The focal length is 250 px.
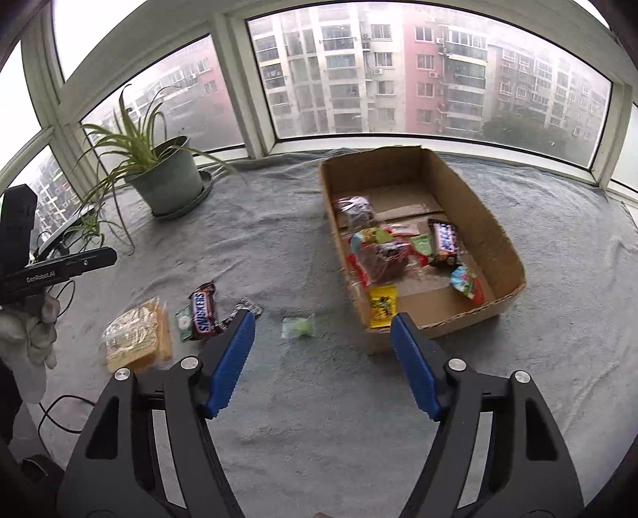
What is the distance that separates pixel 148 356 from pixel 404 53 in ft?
1.91

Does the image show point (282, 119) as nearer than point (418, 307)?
No

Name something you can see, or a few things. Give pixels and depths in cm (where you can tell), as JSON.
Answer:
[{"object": "cardboard box", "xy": [499, 239], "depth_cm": 20.7}, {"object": "Milky Way bar", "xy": [445, 243], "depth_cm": 24.6}, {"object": "tan cracker pack", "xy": [138, 339], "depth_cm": 20.8}, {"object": "small green candy", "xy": [298, 328], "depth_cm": 23.3}, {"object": "yellow packet", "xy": [383, 305], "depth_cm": 22.3}, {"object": "black cable", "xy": [47, 412]}]

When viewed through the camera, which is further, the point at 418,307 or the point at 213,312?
the point at 213,312

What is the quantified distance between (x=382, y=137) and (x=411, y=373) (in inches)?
18.13

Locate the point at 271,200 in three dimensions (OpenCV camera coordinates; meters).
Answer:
(-0.078, -0.083, 0.385)

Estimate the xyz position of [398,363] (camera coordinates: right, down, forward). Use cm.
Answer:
(7.2, 10.3, 20.1)

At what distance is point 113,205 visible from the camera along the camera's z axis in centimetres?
53.3

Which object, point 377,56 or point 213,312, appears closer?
point 213,312

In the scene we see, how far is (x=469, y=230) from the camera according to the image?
0.847 feet

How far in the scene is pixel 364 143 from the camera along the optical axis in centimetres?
44.0

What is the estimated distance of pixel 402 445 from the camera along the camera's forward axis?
150mm

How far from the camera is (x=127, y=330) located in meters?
0.22

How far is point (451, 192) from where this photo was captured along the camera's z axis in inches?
11.20

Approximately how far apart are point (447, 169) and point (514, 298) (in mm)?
192

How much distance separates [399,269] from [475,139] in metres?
0.38

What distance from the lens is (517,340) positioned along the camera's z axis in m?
0.18

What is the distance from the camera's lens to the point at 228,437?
17.1 centimetres
